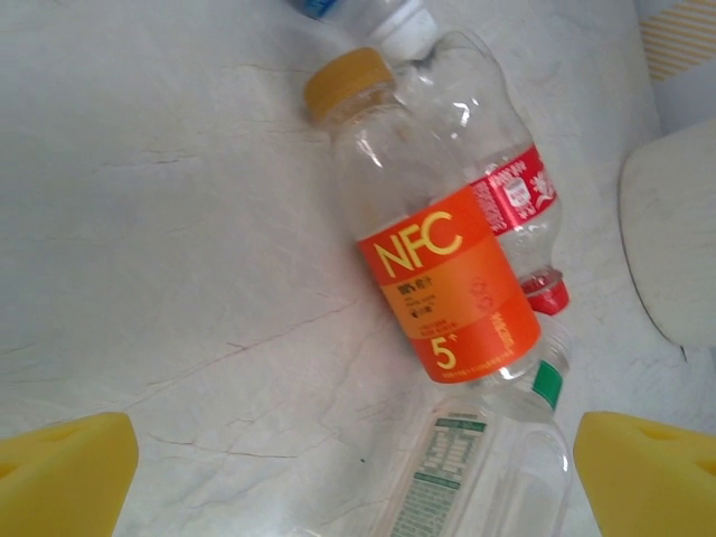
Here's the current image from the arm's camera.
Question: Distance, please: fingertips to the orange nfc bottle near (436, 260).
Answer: 98 mm

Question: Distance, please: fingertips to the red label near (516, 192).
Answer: 159 mm

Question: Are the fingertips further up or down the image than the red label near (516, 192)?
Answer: down

